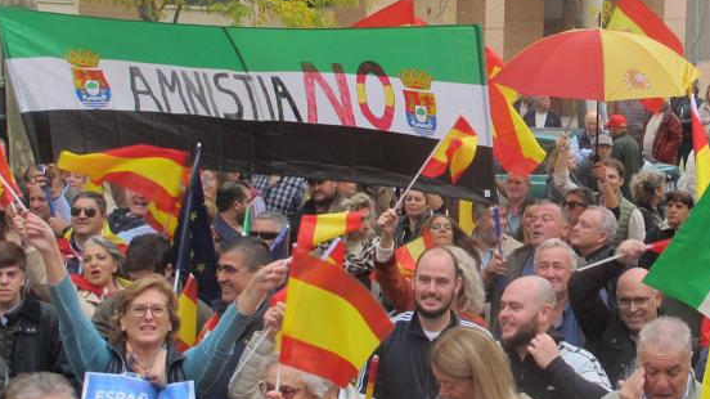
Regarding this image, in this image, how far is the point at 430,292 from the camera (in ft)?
41.6

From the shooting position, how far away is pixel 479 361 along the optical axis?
10.3 meters

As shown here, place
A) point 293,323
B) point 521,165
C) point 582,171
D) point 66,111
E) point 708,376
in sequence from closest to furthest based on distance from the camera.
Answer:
point 708,376
point 293,323
point 66,111
point 521,165
point 582,171

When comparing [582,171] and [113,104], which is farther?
[582,171]

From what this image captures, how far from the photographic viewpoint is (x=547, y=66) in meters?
20.9

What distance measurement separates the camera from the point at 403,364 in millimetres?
12493

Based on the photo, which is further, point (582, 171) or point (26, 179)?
point (582, 171)

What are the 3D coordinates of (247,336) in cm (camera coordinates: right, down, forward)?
(-48, 61, 1244)

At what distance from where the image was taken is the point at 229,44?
16.9 m

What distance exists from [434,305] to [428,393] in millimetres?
470

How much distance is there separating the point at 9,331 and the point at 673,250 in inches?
176

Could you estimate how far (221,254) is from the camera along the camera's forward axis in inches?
531

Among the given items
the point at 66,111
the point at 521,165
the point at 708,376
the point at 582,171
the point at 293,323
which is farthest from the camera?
the point at 582,171

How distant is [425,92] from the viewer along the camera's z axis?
16.5m

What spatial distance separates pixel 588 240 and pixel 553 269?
5.00 ft

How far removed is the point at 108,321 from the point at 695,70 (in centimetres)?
958

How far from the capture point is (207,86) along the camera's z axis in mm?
16841

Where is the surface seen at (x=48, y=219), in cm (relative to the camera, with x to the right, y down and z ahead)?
(-220, 14, 2014)

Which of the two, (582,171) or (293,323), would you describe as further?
(582,171)

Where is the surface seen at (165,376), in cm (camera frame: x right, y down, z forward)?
(-75, 70, 1114)

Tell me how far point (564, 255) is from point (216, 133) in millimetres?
2824

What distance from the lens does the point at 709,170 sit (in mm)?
14315

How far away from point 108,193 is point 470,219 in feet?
19.3
